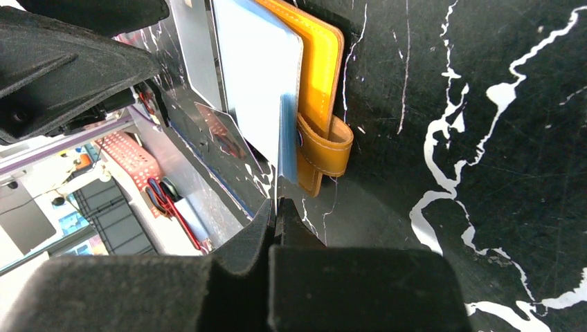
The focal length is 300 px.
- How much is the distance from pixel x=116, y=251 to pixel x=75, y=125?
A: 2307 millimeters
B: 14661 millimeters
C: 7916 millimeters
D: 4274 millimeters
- A
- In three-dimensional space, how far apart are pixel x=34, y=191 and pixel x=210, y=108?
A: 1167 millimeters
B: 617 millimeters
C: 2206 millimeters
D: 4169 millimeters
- A
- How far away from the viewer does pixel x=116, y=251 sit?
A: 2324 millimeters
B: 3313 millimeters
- A
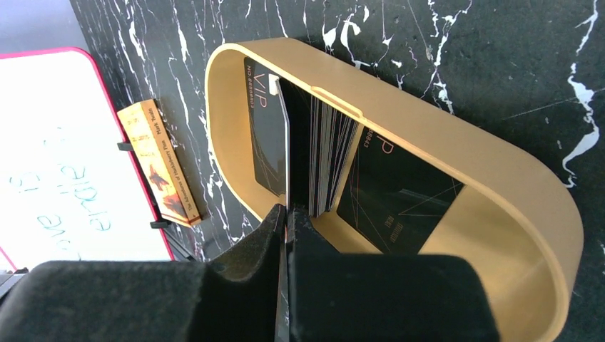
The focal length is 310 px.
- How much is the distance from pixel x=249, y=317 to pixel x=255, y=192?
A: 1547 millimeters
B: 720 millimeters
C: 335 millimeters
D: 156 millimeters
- D
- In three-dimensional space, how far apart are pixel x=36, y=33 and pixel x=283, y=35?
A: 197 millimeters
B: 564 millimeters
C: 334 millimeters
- B
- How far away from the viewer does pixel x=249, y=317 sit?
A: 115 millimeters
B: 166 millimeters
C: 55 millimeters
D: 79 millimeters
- C
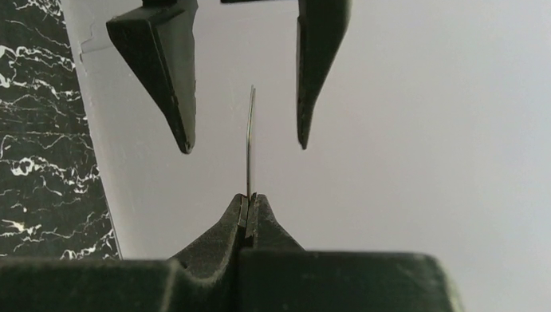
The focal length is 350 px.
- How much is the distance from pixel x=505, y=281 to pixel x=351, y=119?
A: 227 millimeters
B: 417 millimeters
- B
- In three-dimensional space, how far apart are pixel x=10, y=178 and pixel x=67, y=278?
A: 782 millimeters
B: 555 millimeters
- B
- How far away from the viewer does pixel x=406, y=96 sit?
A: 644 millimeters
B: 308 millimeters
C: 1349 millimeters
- A
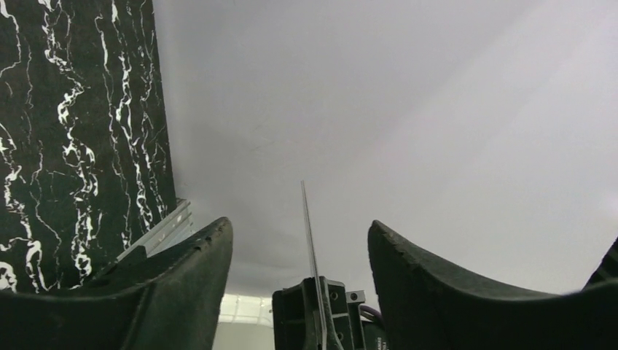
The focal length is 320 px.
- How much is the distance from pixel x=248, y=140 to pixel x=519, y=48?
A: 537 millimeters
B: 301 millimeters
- A
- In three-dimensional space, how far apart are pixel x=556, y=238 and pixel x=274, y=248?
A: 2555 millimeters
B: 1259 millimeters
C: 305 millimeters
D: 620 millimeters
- D
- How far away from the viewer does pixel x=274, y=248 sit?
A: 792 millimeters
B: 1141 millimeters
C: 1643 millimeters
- A
